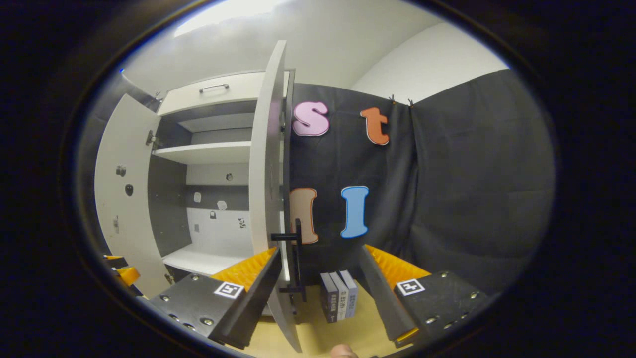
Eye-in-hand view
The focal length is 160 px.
Input: Check if the point at [203, 238] is closer to camera than the point at [362, 106].
Output: Yep
Input: how far between the point at [362, 106] and the point at [308, 159]
Roughly is fine.
Output: 549 mm
Input: What's the z-distance of the point at [295, 120] from the camera? Roughly is fine.
Output: 757 mm
Input: Need depth of the point at [367, 123] from the camera. Roughly is fine.
Output: 849 mm
Input: How far from the camera would you say the point at [308, 159] is? Roughly is fine.
Output: 774 mm
